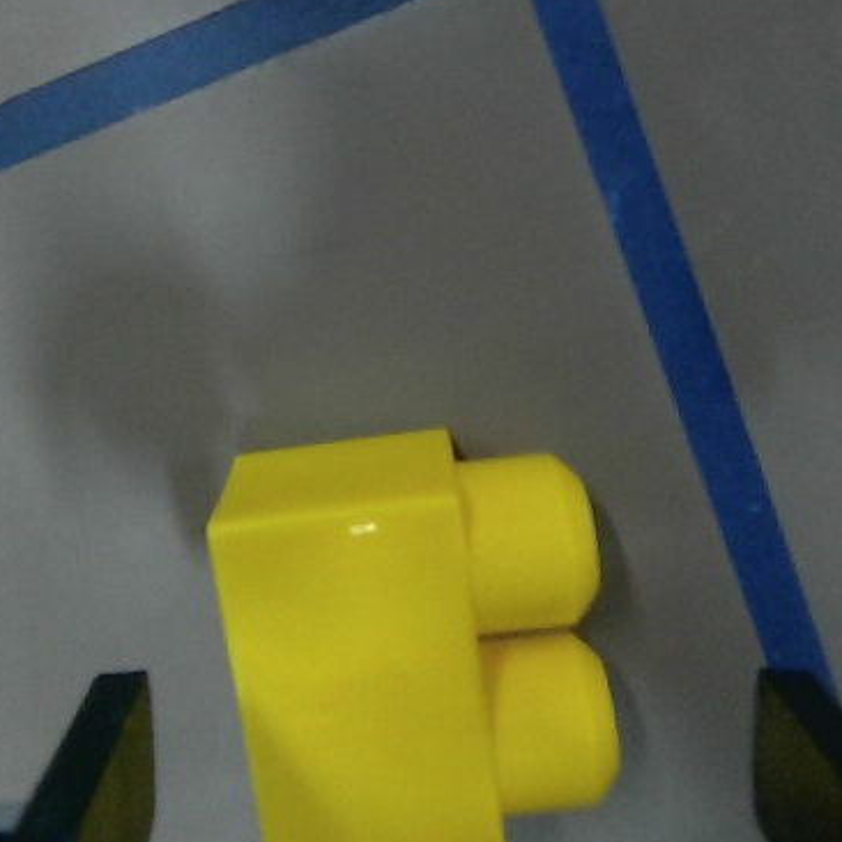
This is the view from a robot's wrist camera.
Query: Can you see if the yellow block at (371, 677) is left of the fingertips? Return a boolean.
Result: True
